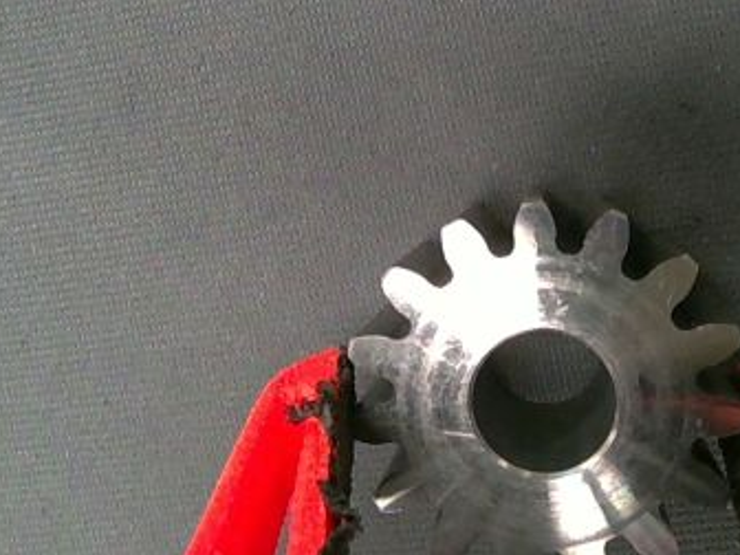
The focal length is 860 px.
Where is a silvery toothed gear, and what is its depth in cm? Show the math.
Pixel: (545, 479)
Edges: (370, 431), (693, 376)
Apparent span = √((693 − 370)² + (431 − 376)²) = 328 px
True span ≈ 3.5 cm
Distance from the camera = focal length × true span ÷ apparent span = 860 × 3.5 ÷ 328 = 9.2 cm
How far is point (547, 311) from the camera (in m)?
0.090
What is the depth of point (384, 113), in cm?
11.2
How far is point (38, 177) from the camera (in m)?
0.117
